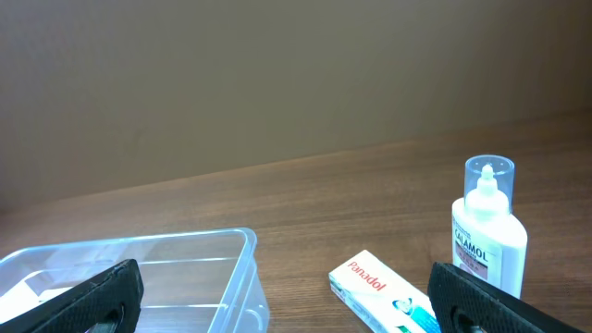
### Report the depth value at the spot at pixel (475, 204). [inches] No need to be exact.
Around 9 inches.

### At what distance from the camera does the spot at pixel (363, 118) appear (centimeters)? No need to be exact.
Around 59 centimeters.

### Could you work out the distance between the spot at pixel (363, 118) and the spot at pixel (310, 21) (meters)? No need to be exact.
Around 0.20 meters.

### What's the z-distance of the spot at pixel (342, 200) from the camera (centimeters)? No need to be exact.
Around 46 centimeters.

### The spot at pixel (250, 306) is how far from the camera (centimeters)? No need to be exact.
Around 25 centimeters.

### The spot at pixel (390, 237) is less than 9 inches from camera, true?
No.

